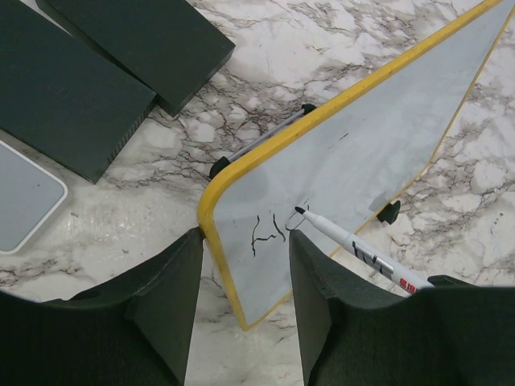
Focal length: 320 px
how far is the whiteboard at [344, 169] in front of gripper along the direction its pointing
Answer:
6.7cm along the approach axis.
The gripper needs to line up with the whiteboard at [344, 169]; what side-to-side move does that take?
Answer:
Approximately 6.2cm to the right.
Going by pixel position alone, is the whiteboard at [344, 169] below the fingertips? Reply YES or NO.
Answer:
NO.
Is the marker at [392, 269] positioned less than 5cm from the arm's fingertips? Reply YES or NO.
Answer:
NO
